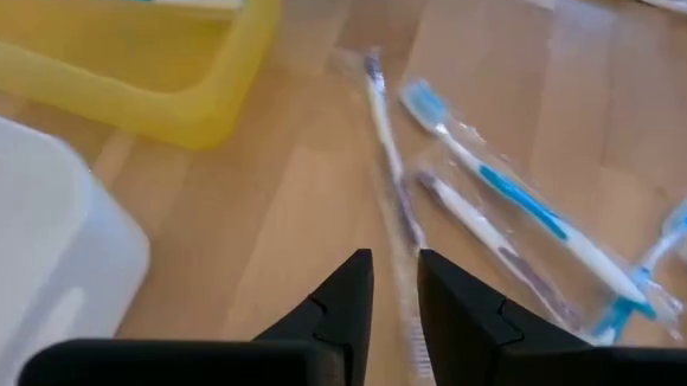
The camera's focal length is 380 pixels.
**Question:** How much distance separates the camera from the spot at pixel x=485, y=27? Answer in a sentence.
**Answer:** The spot at pixel x=485, y=27 lies at roughly 10.5in from the camera.

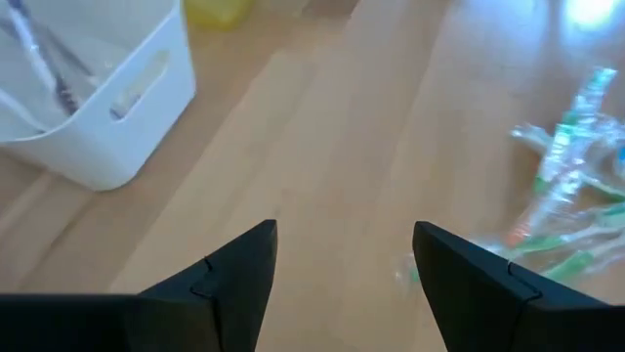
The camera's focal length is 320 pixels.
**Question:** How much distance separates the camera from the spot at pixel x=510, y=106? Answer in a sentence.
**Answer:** The spot at pixel x=510, y=106 lies at roughly 11.8in from the camera.

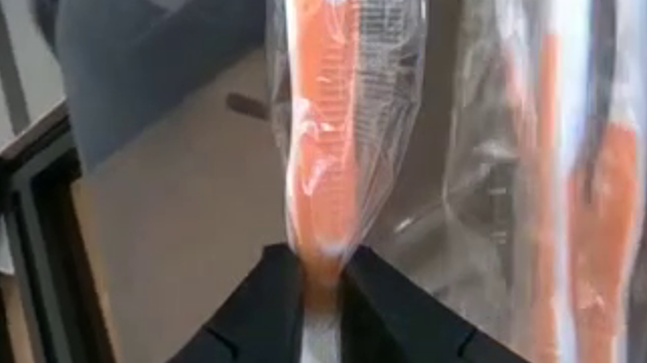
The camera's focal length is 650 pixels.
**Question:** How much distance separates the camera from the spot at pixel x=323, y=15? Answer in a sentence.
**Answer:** The spot at pixel x=323, y=15 lies at roughly 3.7in from the camera.

